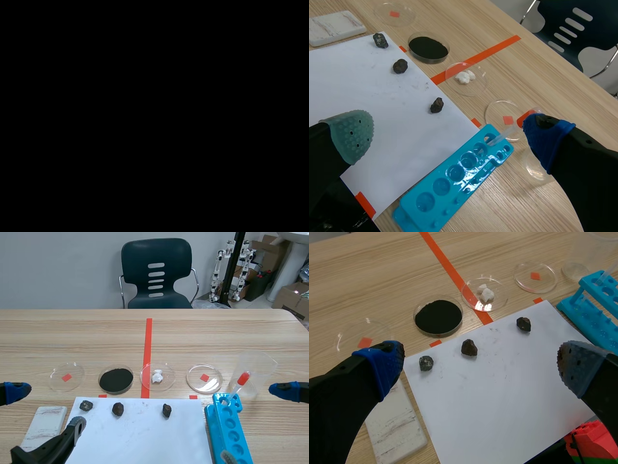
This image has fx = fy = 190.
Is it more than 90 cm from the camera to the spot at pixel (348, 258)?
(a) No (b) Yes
(a) No
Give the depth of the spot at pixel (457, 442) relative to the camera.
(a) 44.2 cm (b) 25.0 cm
(b) 25.0 cm
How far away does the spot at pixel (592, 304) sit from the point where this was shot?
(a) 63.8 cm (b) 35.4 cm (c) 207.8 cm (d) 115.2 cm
(b) 35.4 cm
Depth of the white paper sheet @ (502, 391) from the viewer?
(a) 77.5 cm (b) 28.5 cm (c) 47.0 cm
(b) 28.5 cm
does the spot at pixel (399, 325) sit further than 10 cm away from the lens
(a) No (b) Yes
(b) Yes
